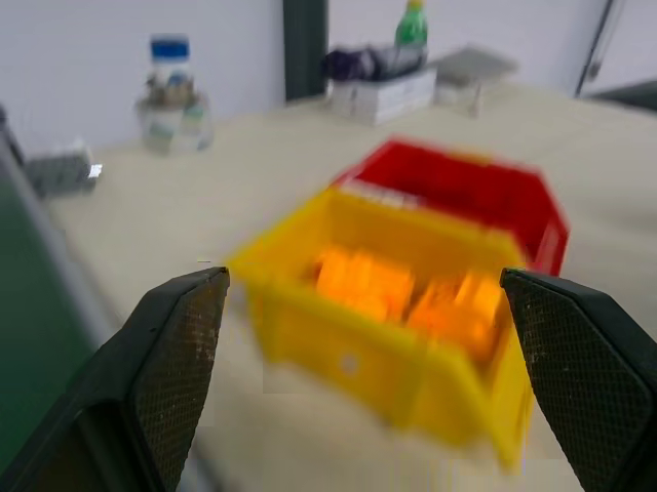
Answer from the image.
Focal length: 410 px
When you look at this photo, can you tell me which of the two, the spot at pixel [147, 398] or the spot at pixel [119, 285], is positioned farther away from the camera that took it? The spot at pixel [119, 285]
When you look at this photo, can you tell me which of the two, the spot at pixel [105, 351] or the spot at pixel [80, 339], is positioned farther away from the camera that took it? The spot at pixel [80, 339]
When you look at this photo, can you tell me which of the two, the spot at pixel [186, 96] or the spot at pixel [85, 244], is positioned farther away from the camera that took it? The spot at pixel [186, 96]
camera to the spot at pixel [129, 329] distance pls 6.8 cm
